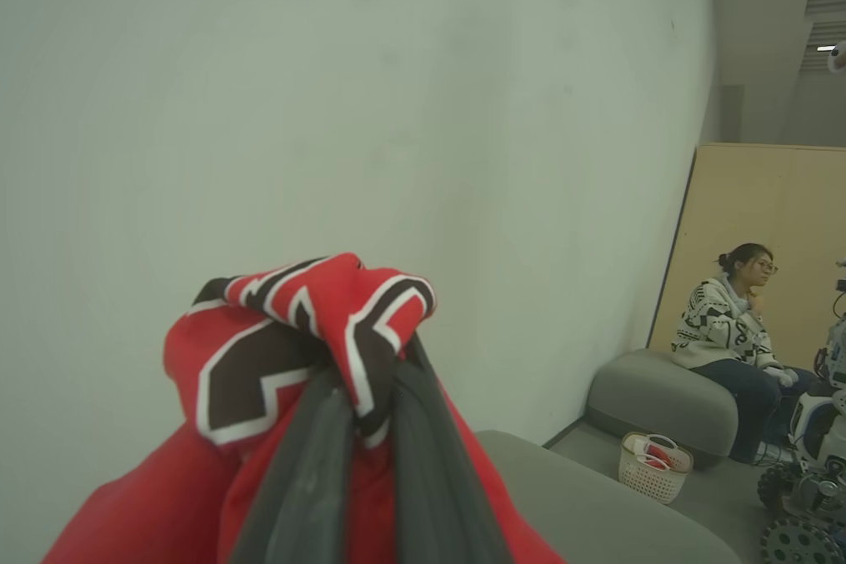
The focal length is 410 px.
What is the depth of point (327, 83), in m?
0.476
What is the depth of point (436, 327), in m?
0.769
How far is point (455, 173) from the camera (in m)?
0.699
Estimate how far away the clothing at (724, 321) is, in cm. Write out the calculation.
Real span ≈ 37.9 cm
Opposite edges: (724, 279), (725, 359)
Span in pixels = √((725 − 724)² + (359 − 279)²) = 80 px
Depth = focal length × real span ÷ span in pixels = 410 × 37.9 ÷ 80 = 194.2 cm
